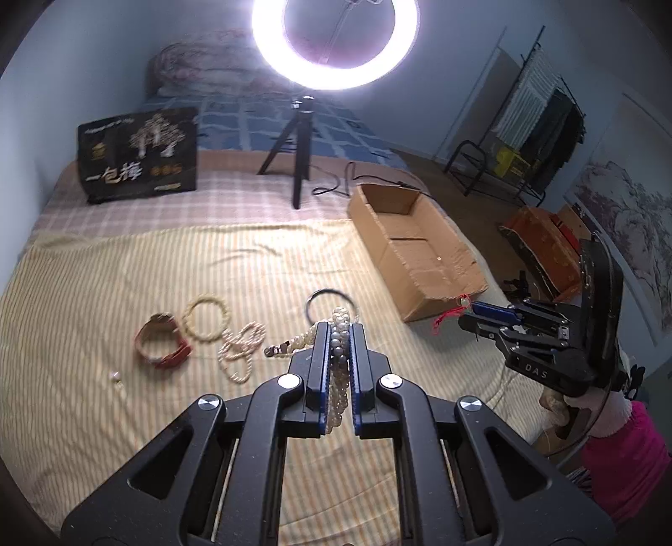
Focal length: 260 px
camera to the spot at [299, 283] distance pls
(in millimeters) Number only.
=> 347
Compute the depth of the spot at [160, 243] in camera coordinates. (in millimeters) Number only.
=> 306
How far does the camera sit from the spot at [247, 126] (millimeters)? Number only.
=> 680
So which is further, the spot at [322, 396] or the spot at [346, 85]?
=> spot at [346, 85]
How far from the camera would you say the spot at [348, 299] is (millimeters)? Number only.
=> 355
